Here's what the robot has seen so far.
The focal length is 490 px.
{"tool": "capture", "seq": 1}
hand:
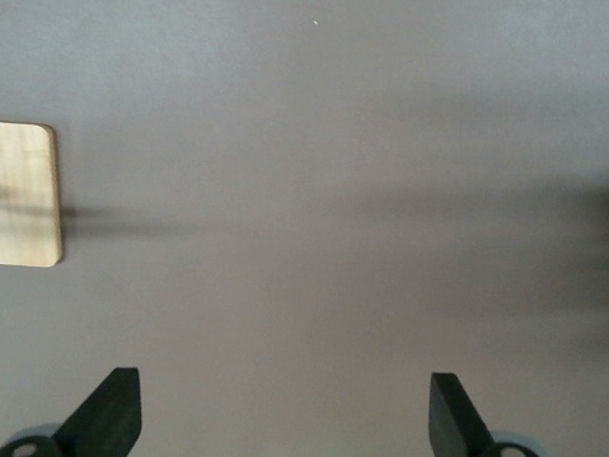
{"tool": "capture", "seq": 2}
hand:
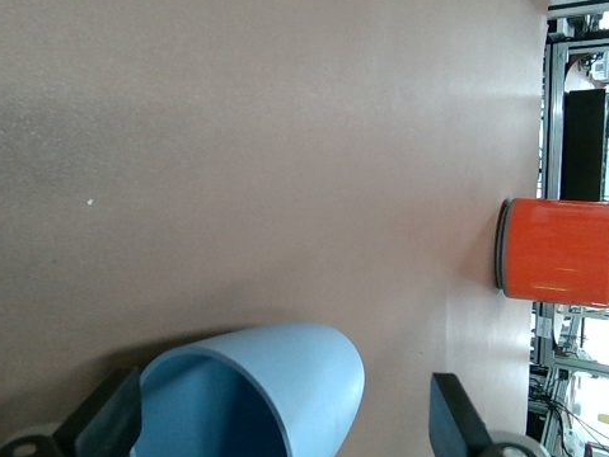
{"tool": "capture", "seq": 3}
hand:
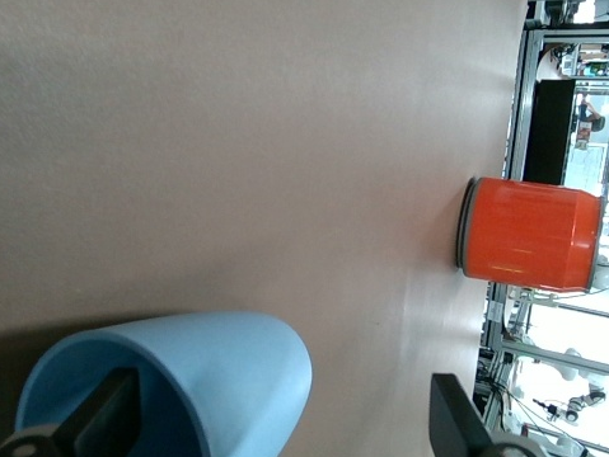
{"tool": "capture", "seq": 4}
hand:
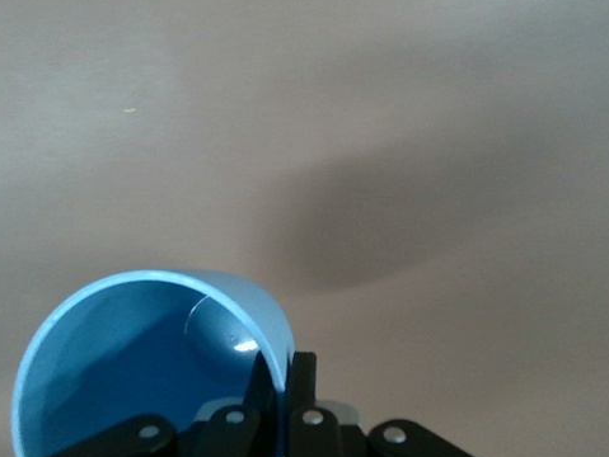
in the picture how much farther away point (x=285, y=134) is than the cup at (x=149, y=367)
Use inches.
4.5
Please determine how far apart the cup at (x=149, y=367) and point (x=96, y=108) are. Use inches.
7.1
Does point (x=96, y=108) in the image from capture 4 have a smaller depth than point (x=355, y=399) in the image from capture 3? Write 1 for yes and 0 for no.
1
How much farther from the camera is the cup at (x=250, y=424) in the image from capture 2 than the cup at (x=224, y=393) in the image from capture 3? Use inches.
3.0
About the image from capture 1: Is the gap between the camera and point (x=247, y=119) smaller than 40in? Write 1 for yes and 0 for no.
1
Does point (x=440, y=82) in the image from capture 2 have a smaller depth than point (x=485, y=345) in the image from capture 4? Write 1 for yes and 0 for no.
0
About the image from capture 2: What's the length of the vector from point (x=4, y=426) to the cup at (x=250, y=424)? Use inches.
4.1
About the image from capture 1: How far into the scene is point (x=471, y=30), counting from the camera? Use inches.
19.4
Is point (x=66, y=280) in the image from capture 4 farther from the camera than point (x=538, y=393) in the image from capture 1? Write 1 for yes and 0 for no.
0
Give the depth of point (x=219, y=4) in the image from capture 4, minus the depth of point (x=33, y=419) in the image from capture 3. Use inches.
5.1
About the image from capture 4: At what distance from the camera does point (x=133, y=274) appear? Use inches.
6.1
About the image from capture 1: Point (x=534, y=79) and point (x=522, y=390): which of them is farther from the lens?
point (x=522, y=390)
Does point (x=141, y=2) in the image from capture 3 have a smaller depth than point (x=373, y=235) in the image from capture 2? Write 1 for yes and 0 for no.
1
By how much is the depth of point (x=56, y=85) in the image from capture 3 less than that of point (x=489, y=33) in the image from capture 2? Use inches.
21.0
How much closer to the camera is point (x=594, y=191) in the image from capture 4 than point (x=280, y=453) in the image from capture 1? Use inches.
12.7
